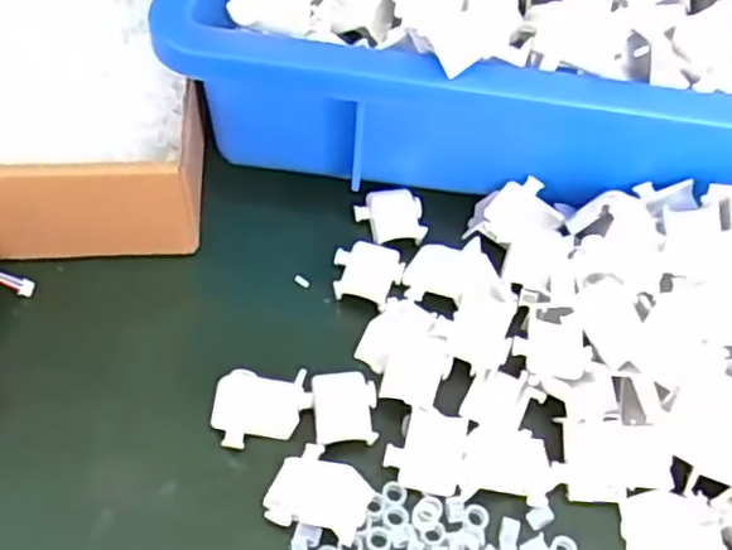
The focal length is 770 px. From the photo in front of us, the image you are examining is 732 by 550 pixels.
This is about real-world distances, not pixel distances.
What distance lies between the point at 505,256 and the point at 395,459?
0.104m

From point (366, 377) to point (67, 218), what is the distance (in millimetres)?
135

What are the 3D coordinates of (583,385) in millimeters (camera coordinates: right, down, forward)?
(82, 42, 289)

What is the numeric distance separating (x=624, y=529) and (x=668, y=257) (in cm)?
10.3

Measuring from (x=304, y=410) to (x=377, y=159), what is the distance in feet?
0.381

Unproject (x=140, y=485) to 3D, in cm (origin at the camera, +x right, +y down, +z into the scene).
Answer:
(-8.0, 7.5, 27.2)

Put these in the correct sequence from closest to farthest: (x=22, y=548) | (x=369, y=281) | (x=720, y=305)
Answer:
(x=22, y=548), (x=720, y=305), (x=369, y=281)

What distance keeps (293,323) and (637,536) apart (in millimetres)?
151

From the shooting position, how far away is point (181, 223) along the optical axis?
30.6cm

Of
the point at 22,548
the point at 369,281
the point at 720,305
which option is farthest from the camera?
the point at 369,281

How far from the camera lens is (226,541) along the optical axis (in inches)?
10.14

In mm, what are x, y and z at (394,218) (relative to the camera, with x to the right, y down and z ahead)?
(13, -25, 342)

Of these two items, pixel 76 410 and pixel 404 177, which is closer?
pixel 76 410

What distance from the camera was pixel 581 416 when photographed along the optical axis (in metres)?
0.280

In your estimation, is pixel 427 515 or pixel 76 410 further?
pixel 76 410

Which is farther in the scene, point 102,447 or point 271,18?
point 271,18

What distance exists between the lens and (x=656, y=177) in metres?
0.321

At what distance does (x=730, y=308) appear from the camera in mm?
284

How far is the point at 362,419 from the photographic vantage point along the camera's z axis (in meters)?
0.285

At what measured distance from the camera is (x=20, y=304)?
31.4 centimetres

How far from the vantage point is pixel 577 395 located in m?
0.284

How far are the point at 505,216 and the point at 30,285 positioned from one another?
201mm

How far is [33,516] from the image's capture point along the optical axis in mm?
266
